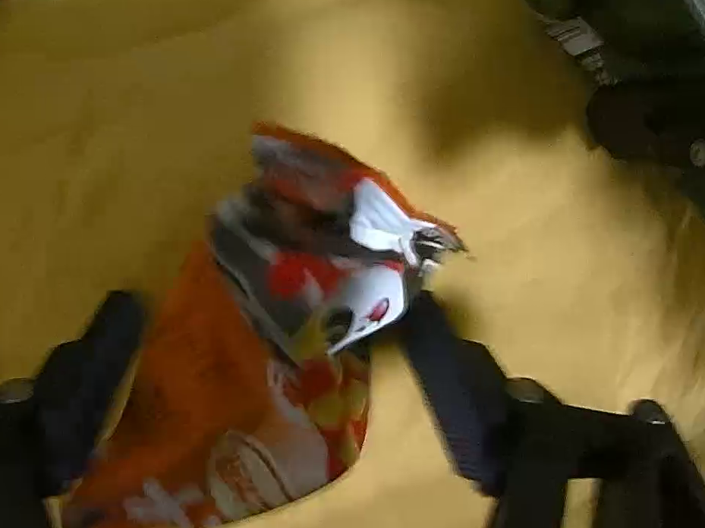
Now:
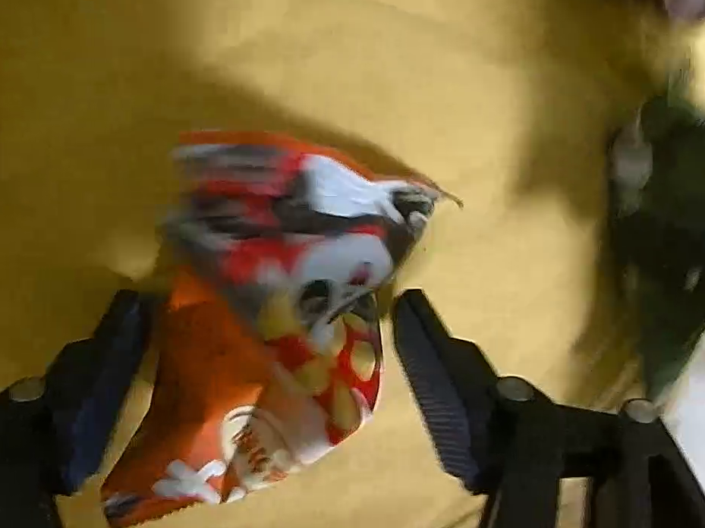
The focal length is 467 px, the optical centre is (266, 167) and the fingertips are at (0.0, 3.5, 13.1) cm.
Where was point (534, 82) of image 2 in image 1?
out of view
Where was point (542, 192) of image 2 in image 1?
[473, 131]
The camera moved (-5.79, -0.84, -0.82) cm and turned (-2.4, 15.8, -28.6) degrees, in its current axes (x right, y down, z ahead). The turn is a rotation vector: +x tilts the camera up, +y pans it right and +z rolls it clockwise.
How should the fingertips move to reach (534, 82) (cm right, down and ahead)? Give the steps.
Match in image 1: out of view, so can't triangulate
Depth ≈ 11.5 cm
Right of the camera ≈ 7.6 cm
Down from the camera ≈ -2.4 cm
From the fingertips = (right, down, depth) - fingertips = (7.6, -2.4, 11.5) - (0.0, 3.5, 13.1) = (7.6, -5.9, -1.6) cm
Between the fingers? no
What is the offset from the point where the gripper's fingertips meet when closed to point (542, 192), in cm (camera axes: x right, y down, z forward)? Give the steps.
Match in image 1: (473, 131)
Lens distortion: too large to triangulate
Depth ≈ 12.2 cm
Right of the camera ≈ 8.3 cm
Down from the camera ≈ 0.7 cm
From the fingertips = (right, down, depth) - fingertips = (8.3, 0.7, 12.2) - (0.0, 3.5, 13.1) = (8.3, -2.8, -0.9) cm
Between the fingers? no
